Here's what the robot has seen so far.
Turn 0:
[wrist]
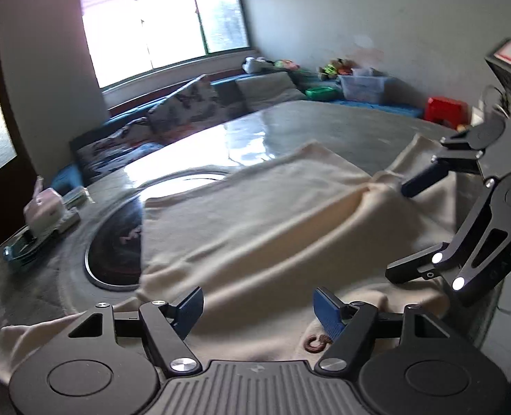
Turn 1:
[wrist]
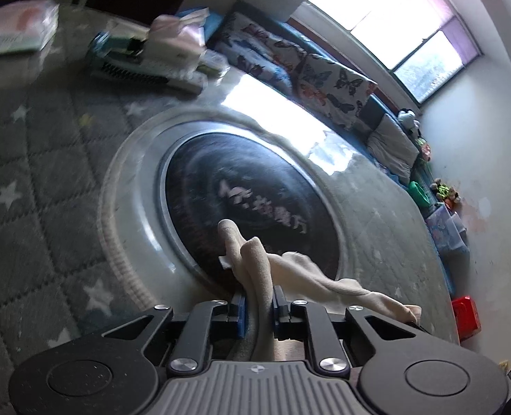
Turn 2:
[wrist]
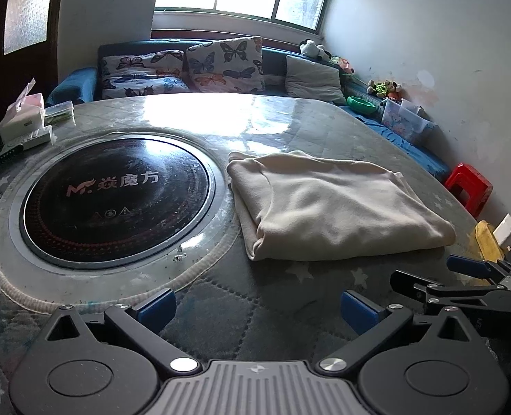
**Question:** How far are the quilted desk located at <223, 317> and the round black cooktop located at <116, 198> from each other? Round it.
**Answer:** approx. 0.17 meters

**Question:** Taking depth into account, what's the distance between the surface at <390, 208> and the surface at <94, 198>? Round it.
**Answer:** approx. 0.33 meters

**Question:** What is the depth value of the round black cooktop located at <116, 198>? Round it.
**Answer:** approx. 0.24 meters

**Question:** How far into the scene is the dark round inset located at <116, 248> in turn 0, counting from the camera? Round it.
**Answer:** approx. 0.29 meters

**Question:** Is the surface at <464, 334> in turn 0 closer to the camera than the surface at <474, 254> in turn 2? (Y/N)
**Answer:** Y

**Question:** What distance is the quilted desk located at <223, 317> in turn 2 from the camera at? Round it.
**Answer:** approx. 0.16 meters

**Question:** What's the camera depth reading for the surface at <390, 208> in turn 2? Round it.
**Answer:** approx. 0.27 meters

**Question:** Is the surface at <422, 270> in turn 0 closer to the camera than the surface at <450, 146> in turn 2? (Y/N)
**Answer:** Y

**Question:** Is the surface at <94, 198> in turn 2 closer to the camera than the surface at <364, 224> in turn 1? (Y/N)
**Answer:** Y

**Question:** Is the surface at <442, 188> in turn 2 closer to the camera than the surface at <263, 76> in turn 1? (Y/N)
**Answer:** Y

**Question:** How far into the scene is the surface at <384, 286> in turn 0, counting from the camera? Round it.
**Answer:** approx. 0.16 meters

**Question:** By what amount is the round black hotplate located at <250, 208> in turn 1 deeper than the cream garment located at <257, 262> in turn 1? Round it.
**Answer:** approx. 0.11 meters

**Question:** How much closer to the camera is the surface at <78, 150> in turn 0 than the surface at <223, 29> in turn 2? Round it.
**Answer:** 0.66 meters

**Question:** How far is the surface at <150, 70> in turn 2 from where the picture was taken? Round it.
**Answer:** approx. 1.52 meters

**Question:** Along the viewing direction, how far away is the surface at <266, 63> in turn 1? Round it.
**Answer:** approx. 1.49 meters

